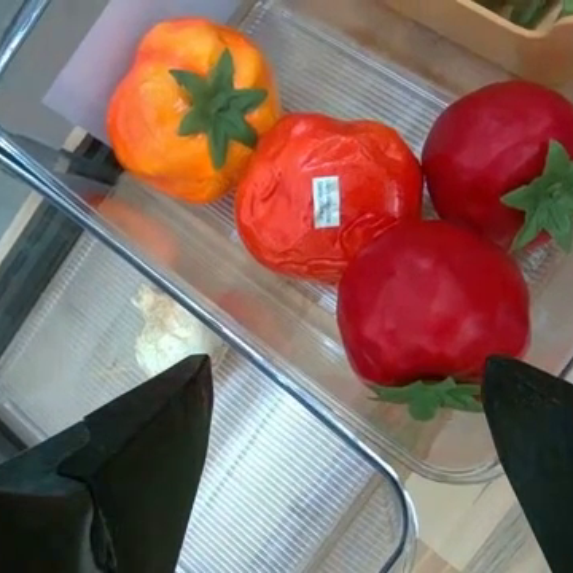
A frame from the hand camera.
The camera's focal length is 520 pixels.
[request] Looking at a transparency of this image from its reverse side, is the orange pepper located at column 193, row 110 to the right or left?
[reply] right
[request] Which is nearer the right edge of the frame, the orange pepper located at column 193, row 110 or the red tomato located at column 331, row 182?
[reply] the red tomato
